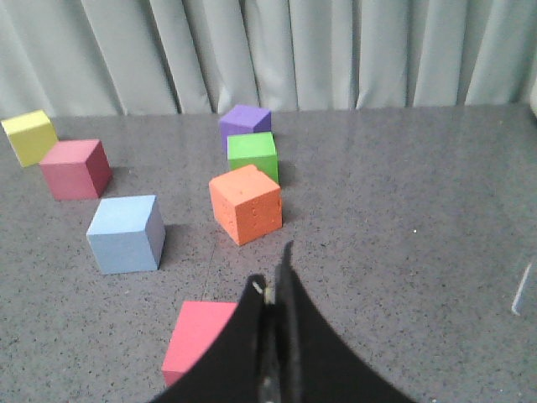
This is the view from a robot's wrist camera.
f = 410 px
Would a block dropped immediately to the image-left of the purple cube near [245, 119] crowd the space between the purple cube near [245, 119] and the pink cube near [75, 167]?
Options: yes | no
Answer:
yes
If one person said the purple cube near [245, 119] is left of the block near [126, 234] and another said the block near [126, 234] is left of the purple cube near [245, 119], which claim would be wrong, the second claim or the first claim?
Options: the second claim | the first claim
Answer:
the first claim
